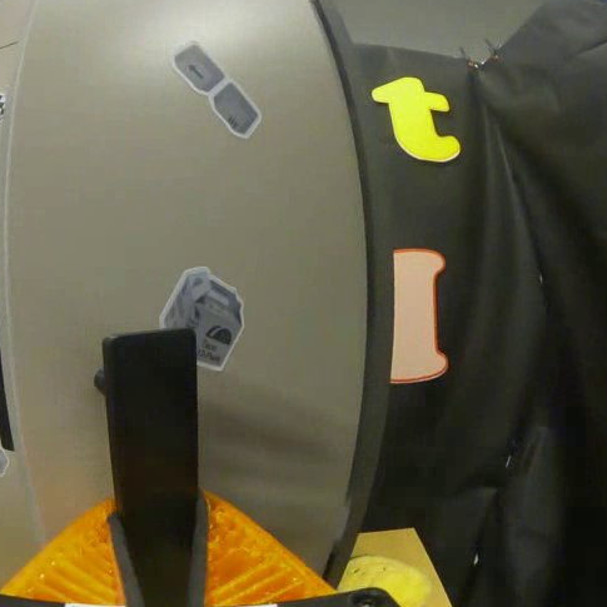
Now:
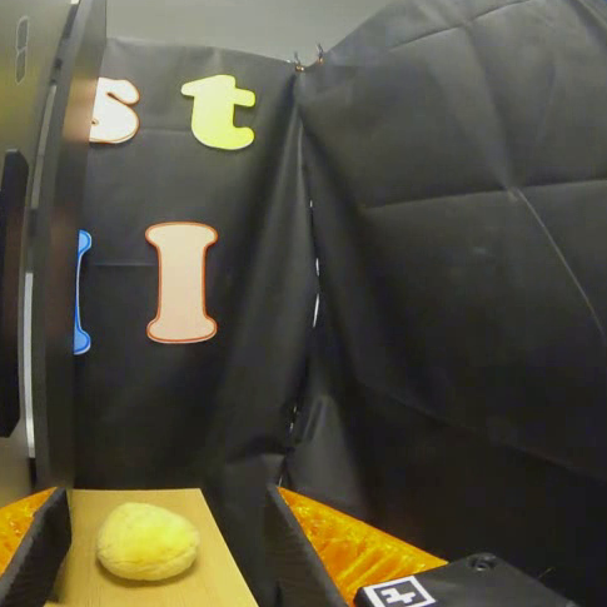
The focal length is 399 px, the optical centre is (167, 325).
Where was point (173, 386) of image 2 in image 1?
[401, 424]
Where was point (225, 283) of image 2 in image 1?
[452, 314]
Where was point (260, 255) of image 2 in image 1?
[482, 282]
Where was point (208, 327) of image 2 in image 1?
[440, 363]
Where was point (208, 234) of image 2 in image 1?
[436, 261]
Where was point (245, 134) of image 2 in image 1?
[451, 144]
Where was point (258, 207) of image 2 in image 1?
[476, 227]
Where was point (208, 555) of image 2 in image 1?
[430, 597]
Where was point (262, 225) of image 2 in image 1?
[481, 248]
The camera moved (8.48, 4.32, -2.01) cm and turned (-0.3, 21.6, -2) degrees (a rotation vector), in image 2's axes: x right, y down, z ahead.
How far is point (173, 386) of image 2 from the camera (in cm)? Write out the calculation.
In image 1: (401, 424)
Lens distortion: too large to triangulate
Estimated depth ≈ 43.2 cm
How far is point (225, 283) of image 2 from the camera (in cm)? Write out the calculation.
In image 1: (452, 314)
Lens distortion: too large to triangulate
Estimated depth ≈ 43.2 cm
